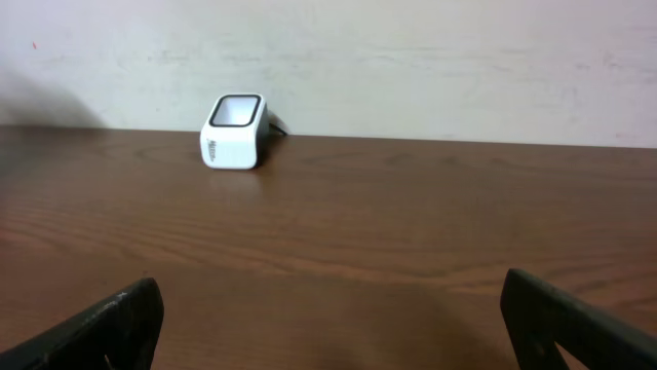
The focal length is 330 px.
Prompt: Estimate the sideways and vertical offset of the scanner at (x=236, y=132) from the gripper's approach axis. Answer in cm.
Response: 13.4 cm to the left; 6.3 cm down

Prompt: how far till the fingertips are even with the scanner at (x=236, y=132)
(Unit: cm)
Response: Around 40.5 cm

